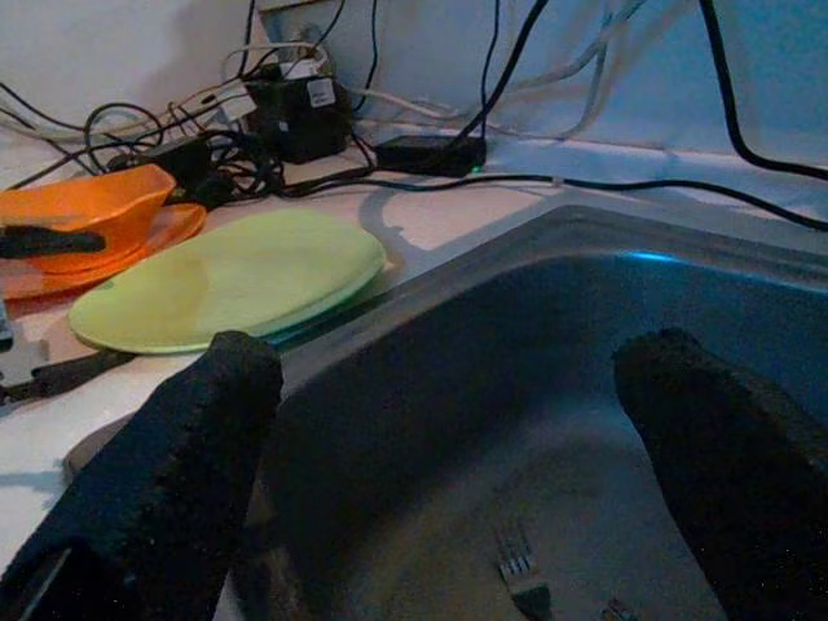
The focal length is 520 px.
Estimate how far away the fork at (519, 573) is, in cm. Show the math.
Physical size ≈ 2.5 cm
Endpoints: (504, 580), (537, 567)
Size in pixels = √((537 − 504)² + (580 − 567)²) = 35 px
Depth = focal length × physical size ÷ size in pixels = 520 × 2.5 ÷ 35 = 37.1 cm
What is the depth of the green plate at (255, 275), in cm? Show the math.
Physical size ≈ 23.0 cm
Endpoints: (87, 339), (368, 234)
Size in pixels = √((368 − 87)² + (339 − 234)²) = 300 px
Depth = focal length × physical size ÷ size in pixels = 520 × 23.0 ÷ 300 = 39.9 cm
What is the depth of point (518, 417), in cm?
44.2
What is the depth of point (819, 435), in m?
0.065
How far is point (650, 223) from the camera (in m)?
0.417
